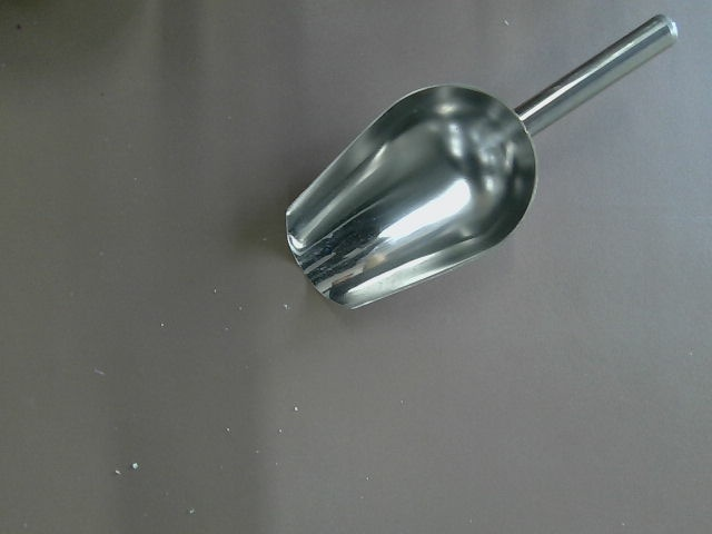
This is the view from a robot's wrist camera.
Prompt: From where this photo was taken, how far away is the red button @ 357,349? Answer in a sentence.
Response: I don't see any red button in this image.

Prompt: Give a pixel on a metal scoop, and its distance along the optical axis in inches.
Response: 417,228, 11.8in

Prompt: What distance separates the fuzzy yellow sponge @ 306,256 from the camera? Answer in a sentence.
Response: I don't see any fuzzy yellow sponge in this image.

Prompt: In this photo, does pixel 18,246 lie less than 5.5in from the point the shot was taken from? (yes/no)
Response: No.

Prompt: Quick one: depth of pixel 260,205? Answer in a sentence.
Response: Along the camera's viewing axis, pixel 260,205 is 12.4in out.

